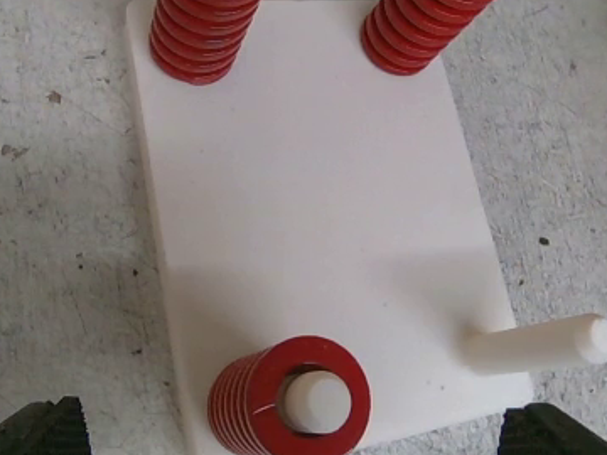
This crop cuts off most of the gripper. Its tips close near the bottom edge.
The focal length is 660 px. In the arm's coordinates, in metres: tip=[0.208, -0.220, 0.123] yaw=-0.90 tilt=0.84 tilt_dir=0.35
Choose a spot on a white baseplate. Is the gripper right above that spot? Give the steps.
White baseplate: pixel (316, 204)
Going straight down, the gripper lands at: (177, 444)
Error right in the image ≈ 0.041 m
Error up in the image ≈ 0.077 m
Image right, in the arm's axes = (cos(yaw), sin(yaw)) = (cos(-0.90), sin(-0.90)) = (0.622, -0.783)
Image up, in the arm's axes = (-sin(yaw), cos(yaw)) = (0.783, 0.622)
Move = error right * image right + error up * image up = 0.041 * (0.622, -0.783) + 0.077 * (0.783, 0.622) = (0.086, 0.016) m
Goal = tip + move = (0.208, -0.220) + (0.086, 0.016) = (0.294, -0.204) m
Length of the move = sqrt(0.086^2 + 0.016^2) = 0.087 m
Lined up (within 0.02 m)? 0.087 >= 0.02, so no
